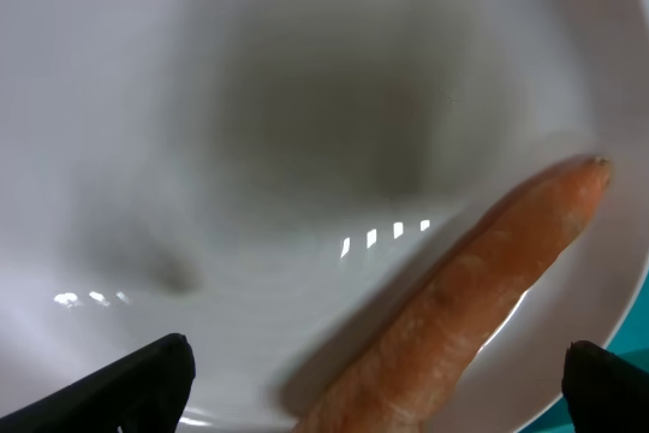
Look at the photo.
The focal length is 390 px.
Operator: how far to the white bowl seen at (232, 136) from the fingertips
Robot: 6.3 cm
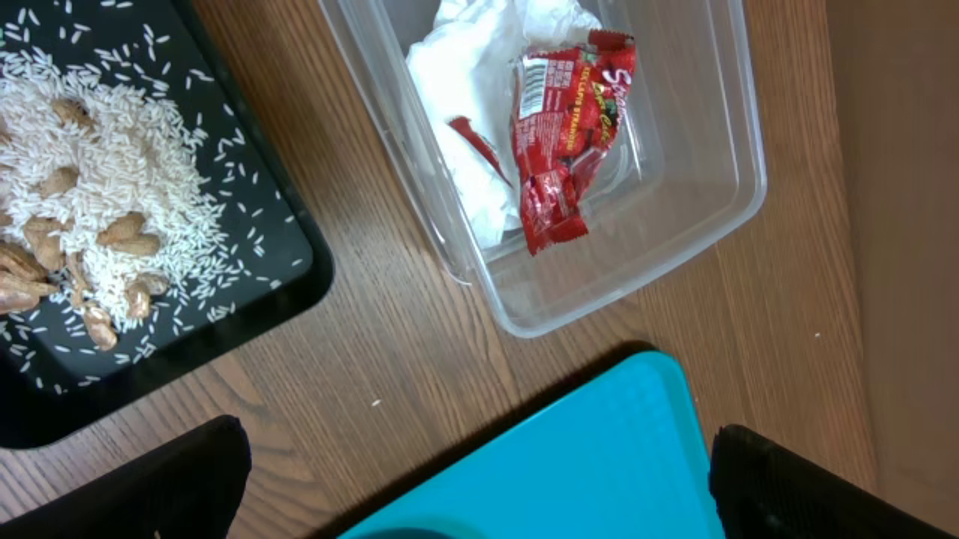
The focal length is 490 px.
Operator: how far to the small red snack wrapper seen at (574, 81) from the fingertips
Robot: 22.7 cm
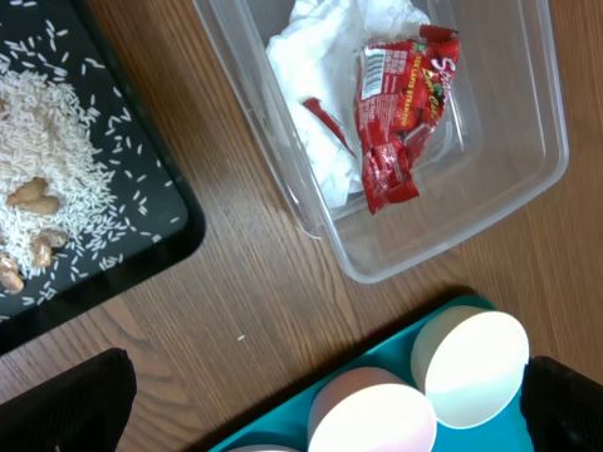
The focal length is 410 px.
Operator: how far to the black tray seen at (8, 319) from the fingertips
Robot: 28.5 cm
